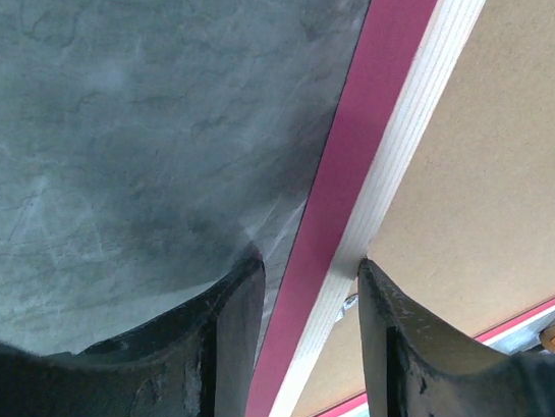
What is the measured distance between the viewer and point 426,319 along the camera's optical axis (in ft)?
0.29

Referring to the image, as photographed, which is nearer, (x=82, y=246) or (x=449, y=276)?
(x=82, y=246)

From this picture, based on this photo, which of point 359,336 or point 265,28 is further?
point 359,336

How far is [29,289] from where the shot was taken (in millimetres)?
115

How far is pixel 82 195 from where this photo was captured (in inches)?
4.08

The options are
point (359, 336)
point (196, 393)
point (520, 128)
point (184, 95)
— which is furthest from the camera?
point (359, 336)

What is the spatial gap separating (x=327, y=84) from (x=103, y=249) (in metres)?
0.07

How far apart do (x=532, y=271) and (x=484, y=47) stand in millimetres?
227

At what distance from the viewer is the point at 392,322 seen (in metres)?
0.09

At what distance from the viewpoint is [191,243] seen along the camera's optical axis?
0.13 metres

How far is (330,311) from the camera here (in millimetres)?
161

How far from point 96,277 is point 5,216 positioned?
3.1 centimetres

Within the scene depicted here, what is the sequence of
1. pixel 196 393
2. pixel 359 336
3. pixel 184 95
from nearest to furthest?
pixel 196 393, pixel 184 95, pixel 359 336

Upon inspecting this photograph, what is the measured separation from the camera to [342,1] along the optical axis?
0.10 meters

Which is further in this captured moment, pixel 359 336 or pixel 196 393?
pixel 359 336

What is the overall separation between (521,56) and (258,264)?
10.2cm

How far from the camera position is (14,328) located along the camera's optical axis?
0.400ft

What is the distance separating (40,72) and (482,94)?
0.12 m

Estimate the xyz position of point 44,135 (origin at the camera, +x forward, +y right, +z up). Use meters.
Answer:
(0.091, -0.045, 0.014)

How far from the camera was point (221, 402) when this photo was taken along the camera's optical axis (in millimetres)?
92

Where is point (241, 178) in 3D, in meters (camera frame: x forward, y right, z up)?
(0.122, -0.009, 0.008)

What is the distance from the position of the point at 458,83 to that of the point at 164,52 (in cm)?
8.1

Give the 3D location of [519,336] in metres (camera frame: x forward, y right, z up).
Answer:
(0.476, 0.280, -0.148)
